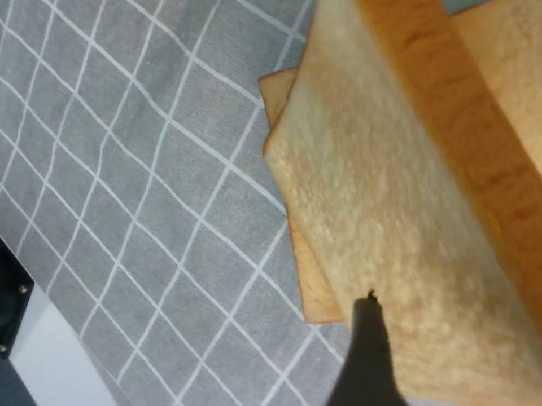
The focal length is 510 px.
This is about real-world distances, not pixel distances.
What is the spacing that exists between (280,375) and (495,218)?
234mm

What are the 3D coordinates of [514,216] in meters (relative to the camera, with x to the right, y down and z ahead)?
(0.040, 0.002, 0.083)

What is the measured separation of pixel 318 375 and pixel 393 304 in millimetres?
158

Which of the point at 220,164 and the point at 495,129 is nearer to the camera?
the point at 495,129

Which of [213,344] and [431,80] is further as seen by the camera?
[213,344]

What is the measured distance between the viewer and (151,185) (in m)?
0.343

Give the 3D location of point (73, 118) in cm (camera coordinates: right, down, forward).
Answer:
(-14.5, -6.2, 38.4)

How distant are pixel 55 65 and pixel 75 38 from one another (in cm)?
3.3

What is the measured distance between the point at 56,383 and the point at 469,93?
450 millimetres

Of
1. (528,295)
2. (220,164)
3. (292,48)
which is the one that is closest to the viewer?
(528,295)

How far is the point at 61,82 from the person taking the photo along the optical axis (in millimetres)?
388

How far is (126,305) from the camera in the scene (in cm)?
37.3

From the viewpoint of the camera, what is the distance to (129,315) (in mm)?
372

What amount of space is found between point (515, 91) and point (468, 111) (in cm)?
7.7

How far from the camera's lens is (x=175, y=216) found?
13.09 inches

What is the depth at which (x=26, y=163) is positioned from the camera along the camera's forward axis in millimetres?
430

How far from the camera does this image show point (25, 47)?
412mm

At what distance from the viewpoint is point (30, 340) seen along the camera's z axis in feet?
1.504

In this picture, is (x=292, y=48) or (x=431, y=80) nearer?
(x=431, y=80)

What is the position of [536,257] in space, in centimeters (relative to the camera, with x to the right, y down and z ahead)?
(4.3, 0.9, 8.1)

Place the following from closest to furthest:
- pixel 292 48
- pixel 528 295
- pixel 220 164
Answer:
pixel 528 295
pixel 292 48
pixel 220 164

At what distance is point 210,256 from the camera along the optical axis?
0.317 meters
